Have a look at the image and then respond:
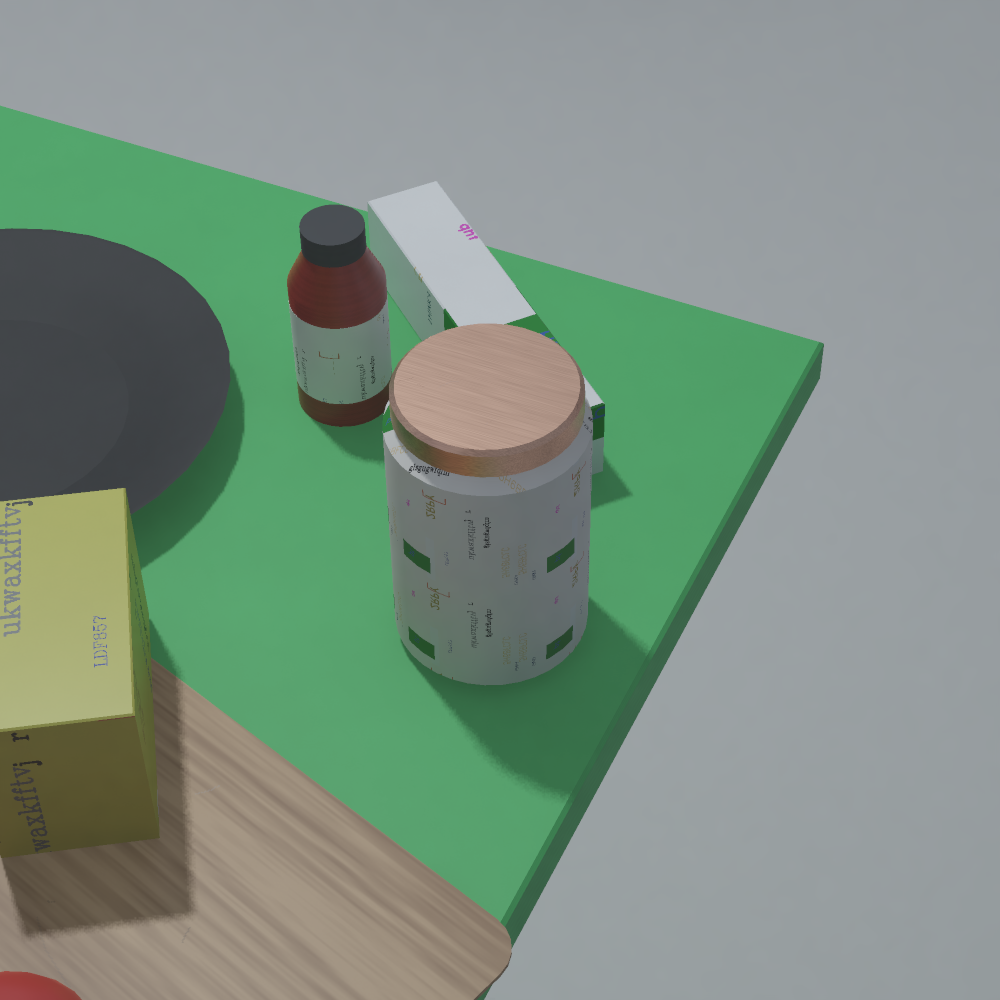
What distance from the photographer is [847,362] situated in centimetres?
205.7

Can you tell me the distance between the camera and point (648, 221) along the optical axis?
2206 millimetres

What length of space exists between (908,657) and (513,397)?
1.001m

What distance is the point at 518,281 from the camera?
1.143m

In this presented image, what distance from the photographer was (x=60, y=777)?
85.9 centimetres

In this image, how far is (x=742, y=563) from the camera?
1880 millimetres

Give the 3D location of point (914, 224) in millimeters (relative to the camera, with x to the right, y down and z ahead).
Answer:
(412, -274, 2199)

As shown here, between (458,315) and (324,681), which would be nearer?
(324,681)

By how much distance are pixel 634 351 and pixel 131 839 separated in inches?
14.51

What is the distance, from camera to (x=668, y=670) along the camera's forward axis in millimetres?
1797

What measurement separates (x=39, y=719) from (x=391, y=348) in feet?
1.101

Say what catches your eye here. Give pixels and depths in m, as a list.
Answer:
- bottle (339, 320): 1.020 m
- box (74, 677): 0.852 m

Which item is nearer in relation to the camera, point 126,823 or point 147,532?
point 126,823

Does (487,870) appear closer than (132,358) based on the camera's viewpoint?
Yes

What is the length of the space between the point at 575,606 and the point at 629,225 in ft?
4.282

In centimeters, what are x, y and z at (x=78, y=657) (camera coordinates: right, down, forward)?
(-16.4, 6.1, 85.9)

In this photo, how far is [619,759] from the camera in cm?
173.4

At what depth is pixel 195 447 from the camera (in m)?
1.025
